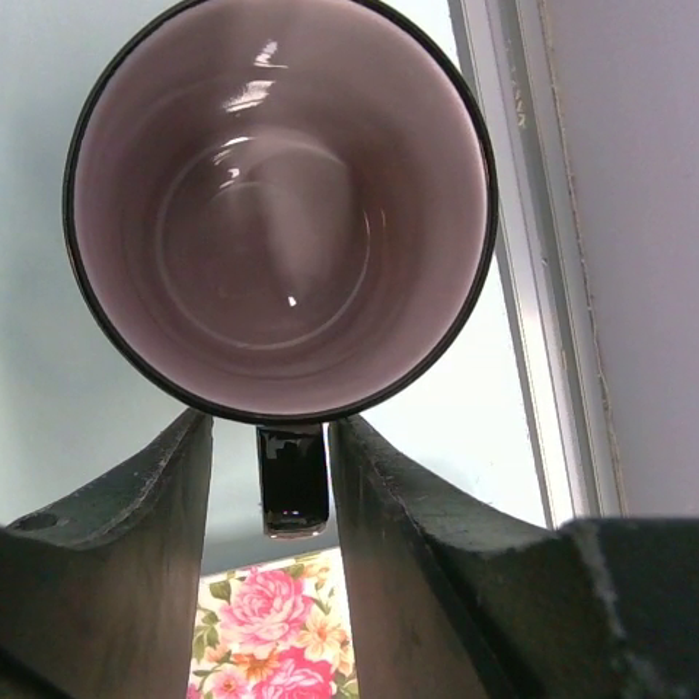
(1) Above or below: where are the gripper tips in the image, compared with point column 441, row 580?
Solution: above
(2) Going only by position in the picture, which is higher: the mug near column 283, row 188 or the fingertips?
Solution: the mug near column 283, row 188
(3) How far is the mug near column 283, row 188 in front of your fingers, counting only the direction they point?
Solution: 38 mm
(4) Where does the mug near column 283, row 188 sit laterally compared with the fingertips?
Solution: 3 mm to the right
